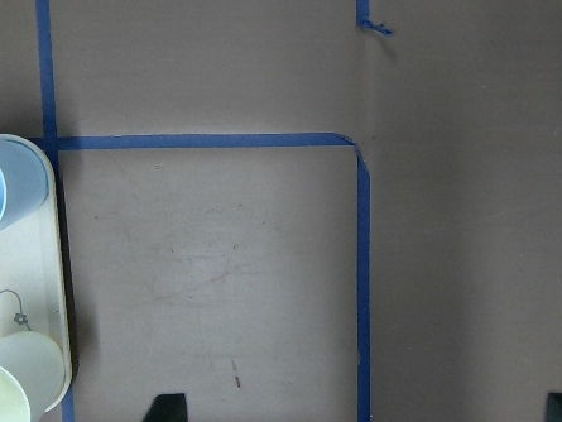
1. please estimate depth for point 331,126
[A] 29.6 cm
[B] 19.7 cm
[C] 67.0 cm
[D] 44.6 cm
D
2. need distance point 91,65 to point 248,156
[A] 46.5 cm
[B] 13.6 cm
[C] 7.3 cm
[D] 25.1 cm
B
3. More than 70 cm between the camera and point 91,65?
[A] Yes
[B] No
B
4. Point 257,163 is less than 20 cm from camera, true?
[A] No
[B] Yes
A
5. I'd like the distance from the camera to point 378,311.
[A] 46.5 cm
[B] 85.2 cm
A
